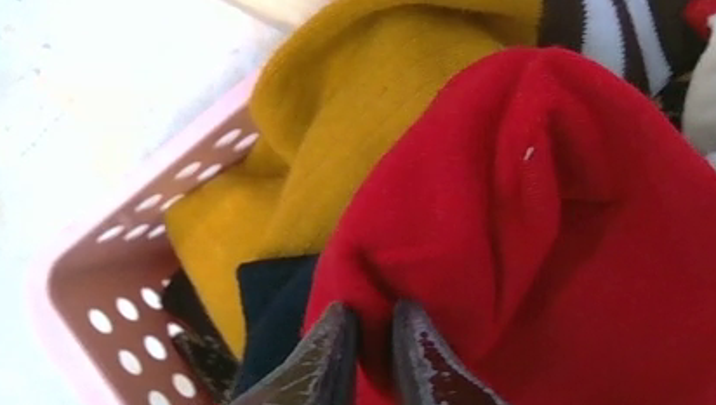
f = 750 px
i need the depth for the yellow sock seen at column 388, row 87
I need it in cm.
Approx. 17.1 cm.

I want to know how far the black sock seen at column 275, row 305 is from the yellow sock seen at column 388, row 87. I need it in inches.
Approx. 2.3 in.

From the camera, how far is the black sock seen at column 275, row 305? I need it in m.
Approx. 0.182 m.

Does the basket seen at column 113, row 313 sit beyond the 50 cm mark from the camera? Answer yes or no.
No.

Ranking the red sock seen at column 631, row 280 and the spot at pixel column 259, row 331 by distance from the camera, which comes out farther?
The spot at pixel column 259, row 331.

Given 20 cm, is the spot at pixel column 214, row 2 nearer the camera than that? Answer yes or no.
No.

